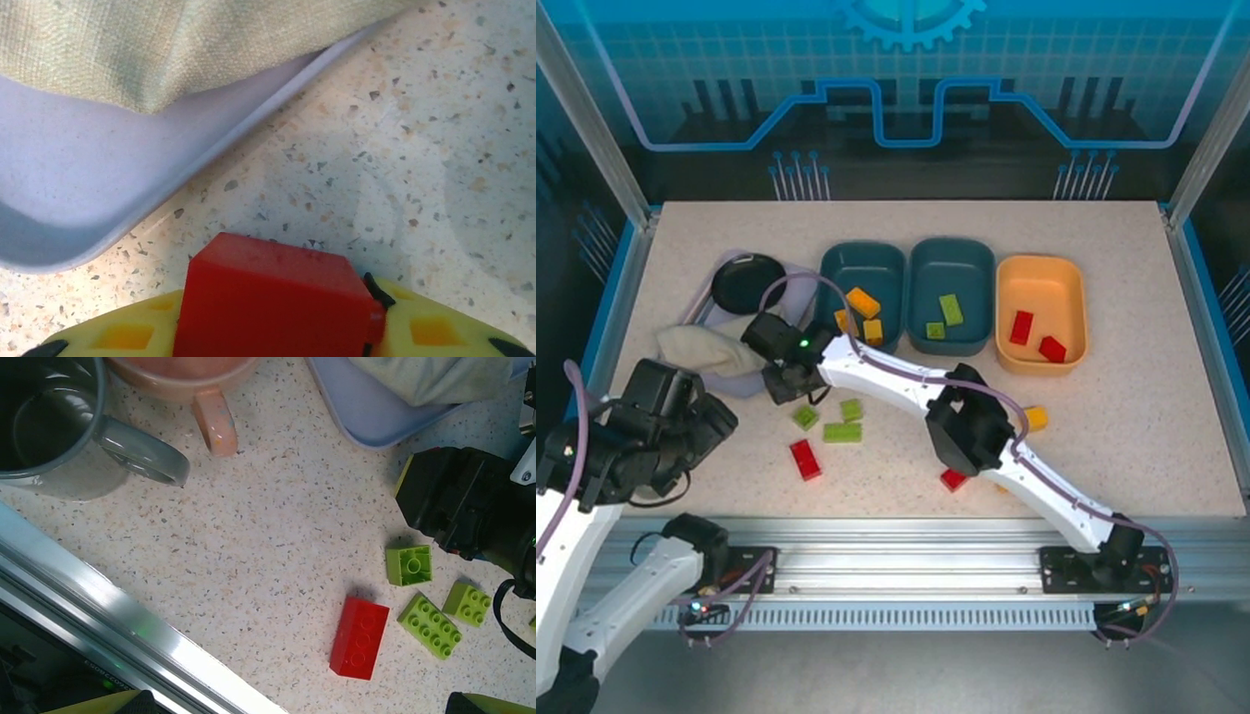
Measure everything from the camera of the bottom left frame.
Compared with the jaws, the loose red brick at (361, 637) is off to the right.
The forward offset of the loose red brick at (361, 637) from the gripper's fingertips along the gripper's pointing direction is one hundred seventy-five millimetres.
